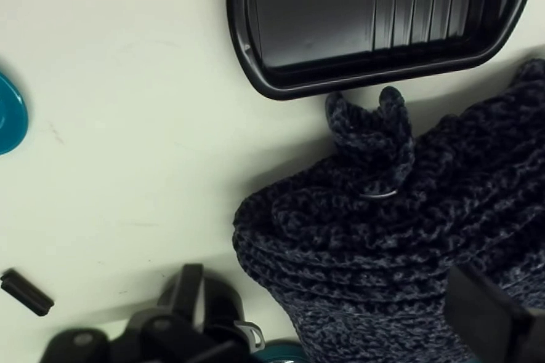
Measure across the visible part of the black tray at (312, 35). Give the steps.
Physical span: about 23.9 cm
Opposite edges: (234, 50), (499, 50)
Span in pixels = 499 - 234 = 265 px
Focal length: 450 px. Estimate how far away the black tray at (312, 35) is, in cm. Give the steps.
Distance from the camera = focal length * physical span / span in pixels = 450 * 23.9 / 265 = 40.6 cm
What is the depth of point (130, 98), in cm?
43.2
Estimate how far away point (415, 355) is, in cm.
47.2
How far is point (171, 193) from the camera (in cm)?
49.6
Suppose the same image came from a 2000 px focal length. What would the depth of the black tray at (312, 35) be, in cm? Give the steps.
Distance from the camera = focal length * physical span / span in pixels = 2000 * 23.9 / 265 = 180.4 cm
